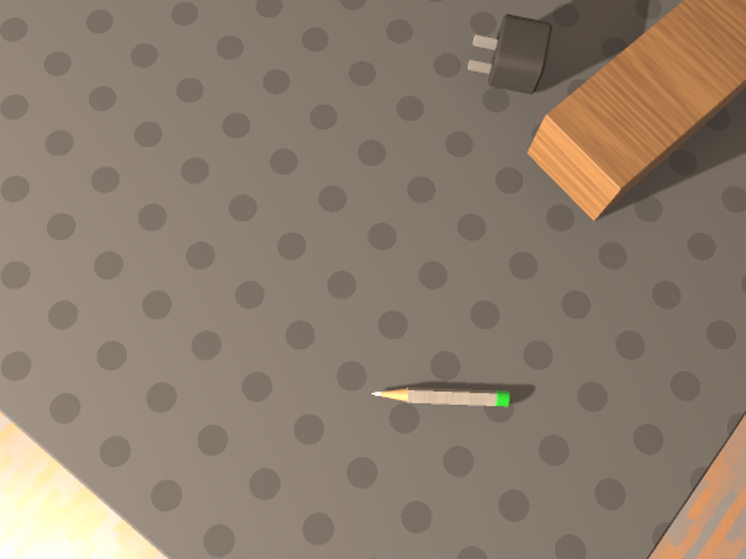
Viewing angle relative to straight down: 15 degrees
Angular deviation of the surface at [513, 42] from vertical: 90 degrees
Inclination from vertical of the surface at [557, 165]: 0 degrees
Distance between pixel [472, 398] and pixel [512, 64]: 10 in
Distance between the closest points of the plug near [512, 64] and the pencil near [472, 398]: 9 in
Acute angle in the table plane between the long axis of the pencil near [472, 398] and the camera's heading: 89 degrees
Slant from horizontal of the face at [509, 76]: 89 degrees
